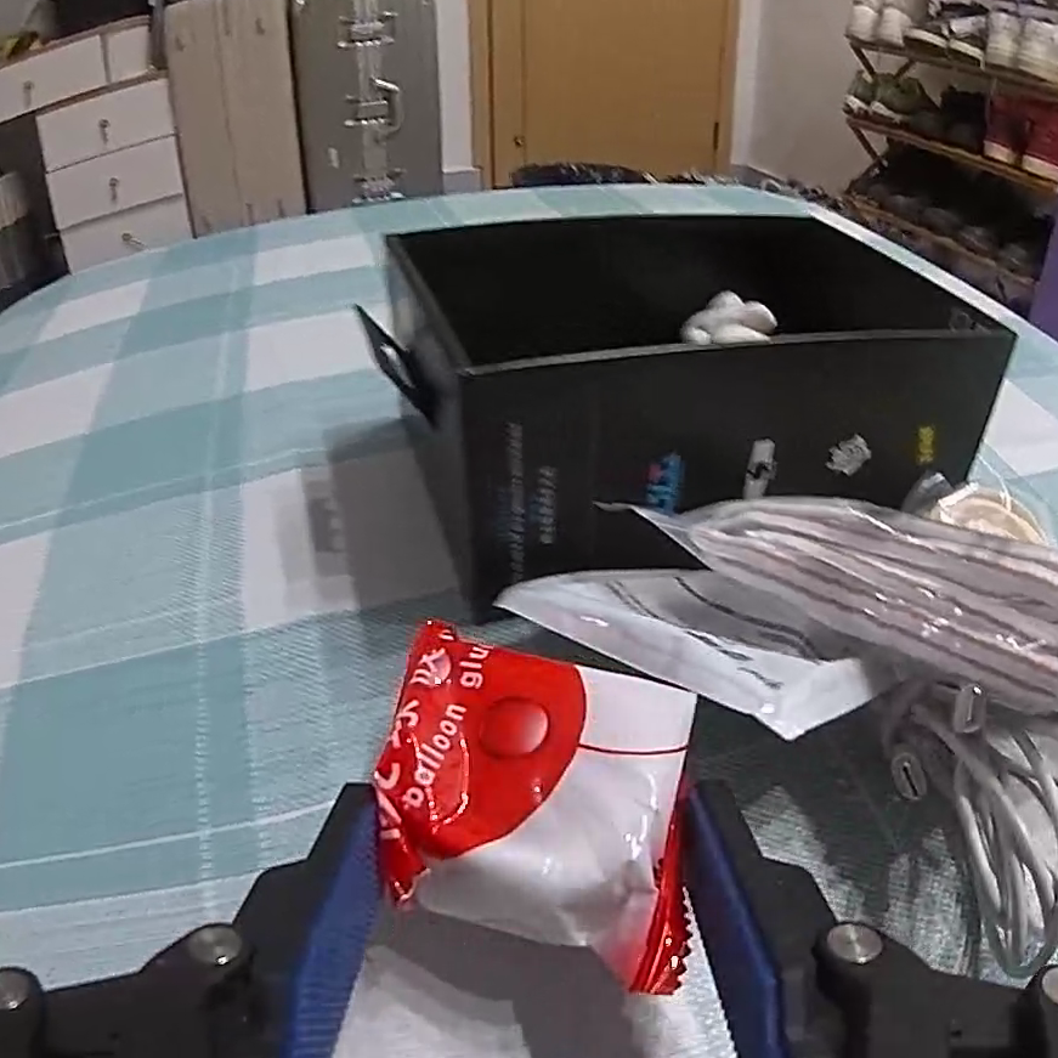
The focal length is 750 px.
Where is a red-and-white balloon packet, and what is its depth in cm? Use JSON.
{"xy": [525, 778], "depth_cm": 11.3}
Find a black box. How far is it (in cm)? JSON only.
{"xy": [558, 394], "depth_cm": 15.7}
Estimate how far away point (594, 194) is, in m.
0.544
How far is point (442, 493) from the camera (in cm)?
20.6
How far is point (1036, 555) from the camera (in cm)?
11.8
